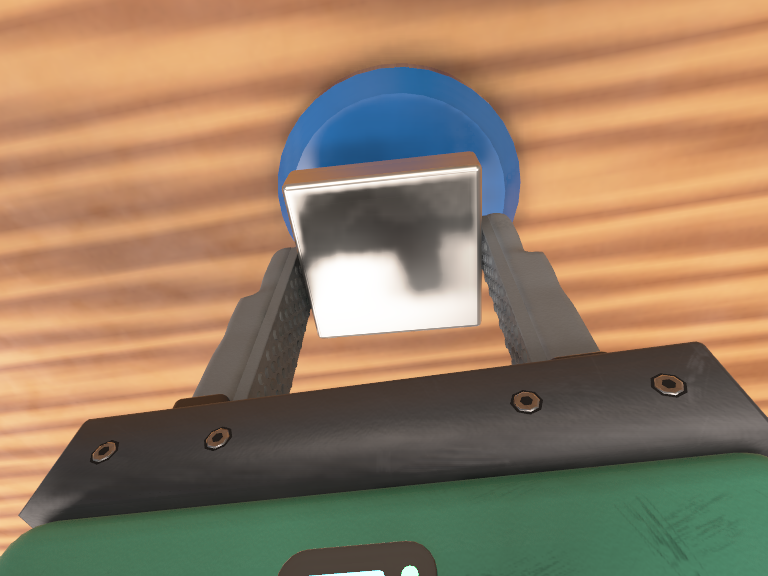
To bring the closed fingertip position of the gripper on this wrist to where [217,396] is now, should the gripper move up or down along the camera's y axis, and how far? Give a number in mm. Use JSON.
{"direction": "down", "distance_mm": 35}

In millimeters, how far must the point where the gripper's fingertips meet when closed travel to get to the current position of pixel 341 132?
59

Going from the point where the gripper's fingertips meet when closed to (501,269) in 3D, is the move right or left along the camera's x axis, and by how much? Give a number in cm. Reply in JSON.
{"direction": "right", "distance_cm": 2.9}

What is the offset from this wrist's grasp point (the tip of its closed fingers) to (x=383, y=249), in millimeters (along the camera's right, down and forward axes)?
(-3, -1, -18)

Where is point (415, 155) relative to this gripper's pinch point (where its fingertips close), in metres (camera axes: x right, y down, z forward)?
(0.010, -0.043, 0.026)

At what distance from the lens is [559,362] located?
0.076 metres

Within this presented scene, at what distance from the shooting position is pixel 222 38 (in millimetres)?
184

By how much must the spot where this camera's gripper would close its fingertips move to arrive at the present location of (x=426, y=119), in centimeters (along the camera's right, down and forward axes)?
(1.4, -5.6, 1.8)

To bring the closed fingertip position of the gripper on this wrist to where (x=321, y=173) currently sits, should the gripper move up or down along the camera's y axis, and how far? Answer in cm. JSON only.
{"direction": "up", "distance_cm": 2.3}

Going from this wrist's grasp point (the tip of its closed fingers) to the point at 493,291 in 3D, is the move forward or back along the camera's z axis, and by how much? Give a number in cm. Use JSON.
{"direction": "back", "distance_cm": 2.4}

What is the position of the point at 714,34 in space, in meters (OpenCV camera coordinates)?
(0.131, -0.100, 0.180)

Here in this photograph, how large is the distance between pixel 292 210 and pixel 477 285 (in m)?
0.065

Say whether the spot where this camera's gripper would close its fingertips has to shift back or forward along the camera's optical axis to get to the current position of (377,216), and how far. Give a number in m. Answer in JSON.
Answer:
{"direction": "back", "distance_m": 0.024}

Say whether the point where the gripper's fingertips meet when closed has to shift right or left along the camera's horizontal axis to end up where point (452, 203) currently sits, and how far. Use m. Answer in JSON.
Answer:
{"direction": "right", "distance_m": 0.018}

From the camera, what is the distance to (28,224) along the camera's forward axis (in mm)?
231

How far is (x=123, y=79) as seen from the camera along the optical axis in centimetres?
19.2

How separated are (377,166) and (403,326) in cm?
5.7

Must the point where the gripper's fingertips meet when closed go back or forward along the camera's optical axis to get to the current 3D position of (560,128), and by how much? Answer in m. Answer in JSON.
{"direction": "forward", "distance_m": 0.037}

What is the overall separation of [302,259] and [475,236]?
0.056 meters

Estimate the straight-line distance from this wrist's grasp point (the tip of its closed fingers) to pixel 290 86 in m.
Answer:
0.090
